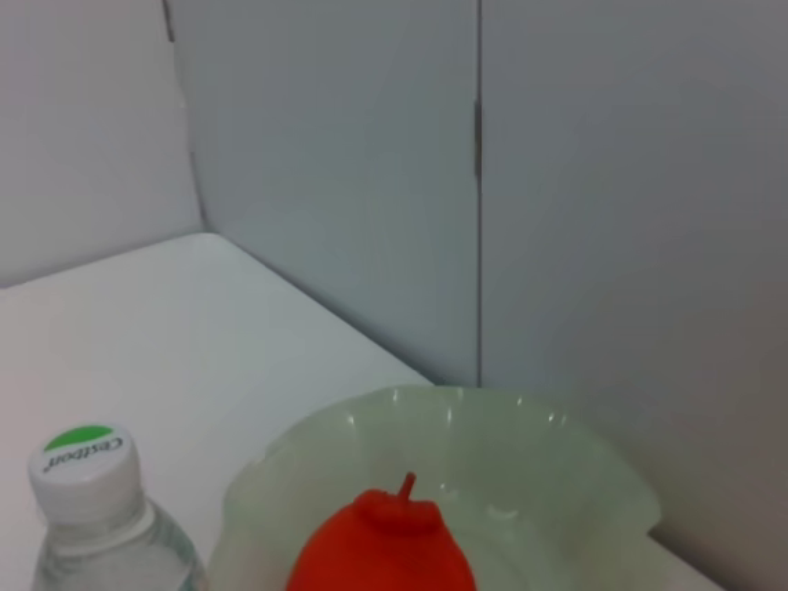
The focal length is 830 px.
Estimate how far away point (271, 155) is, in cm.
70.0
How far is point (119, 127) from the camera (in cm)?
76.8
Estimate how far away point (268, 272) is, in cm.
75.6
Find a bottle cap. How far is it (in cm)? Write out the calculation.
Pixel: (84, 472)
Edges: (73, 429), (99, 520)
Apparent span = sqrt((99 - 73)^2 + (520 - 429)^2) = 95 px
Real span ≈ 3.1 cm
Depth = focal length * real span / apparent span = 830 * 3.1 / 95 = 27.1 cm
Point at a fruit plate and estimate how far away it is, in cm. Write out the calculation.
Pixel: (547, 511)
Edges: (229, 488), (650, 488)
Apparent span = 650 - 229 = 421 px
Real span ≈ 21.1 cm
Depth = focal length * real span / apparent span = 830 * 21.1 / 421 = 41.6 cm
